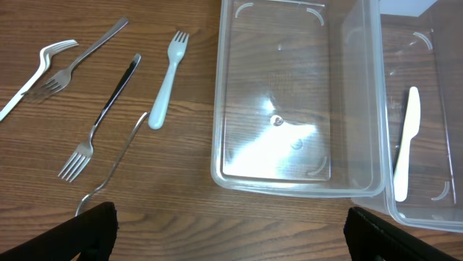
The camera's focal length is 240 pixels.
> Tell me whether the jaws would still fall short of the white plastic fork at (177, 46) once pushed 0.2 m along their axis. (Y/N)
Y
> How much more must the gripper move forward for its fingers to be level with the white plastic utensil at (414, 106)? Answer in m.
That'd be 0.273 m.
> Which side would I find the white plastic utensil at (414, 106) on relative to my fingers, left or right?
From what I can see, right.
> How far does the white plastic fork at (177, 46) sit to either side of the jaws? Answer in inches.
That's 3.3 in to the left.
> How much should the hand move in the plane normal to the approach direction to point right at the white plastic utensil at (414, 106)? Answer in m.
Go 0.283 m to the right and 0.052 m down.
